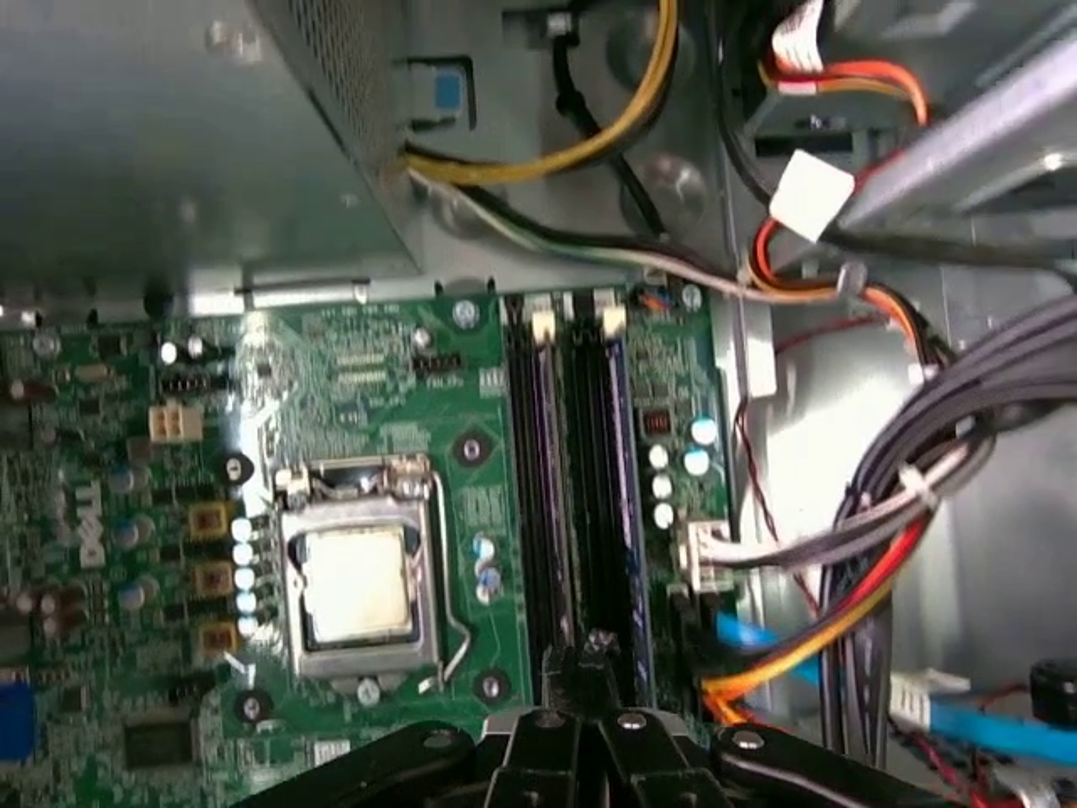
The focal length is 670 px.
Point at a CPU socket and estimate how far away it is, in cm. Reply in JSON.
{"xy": [357, 529], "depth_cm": 20.6}
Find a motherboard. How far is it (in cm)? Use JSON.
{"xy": [305, 531], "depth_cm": 20.6}
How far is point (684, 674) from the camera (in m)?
0.201
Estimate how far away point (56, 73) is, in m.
0.089
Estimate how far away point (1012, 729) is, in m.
0.175
